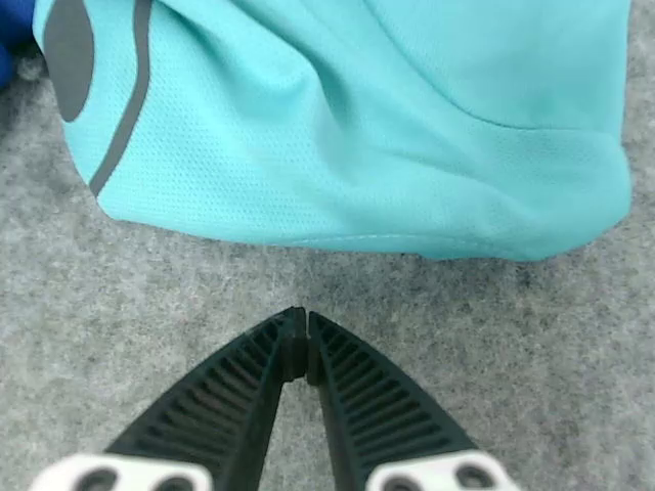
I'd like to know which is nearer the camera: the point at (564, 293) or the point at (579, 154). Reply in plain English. The nearer one is the point at (579, 154).
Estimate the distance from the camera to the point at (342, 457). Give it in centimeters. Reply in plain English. I'd say 8 cm.
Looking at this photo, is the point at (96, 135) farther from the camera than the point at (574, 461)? no
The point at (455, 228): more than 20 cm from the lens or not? no
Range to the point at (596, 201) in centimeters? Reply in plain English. 12 cm or so.
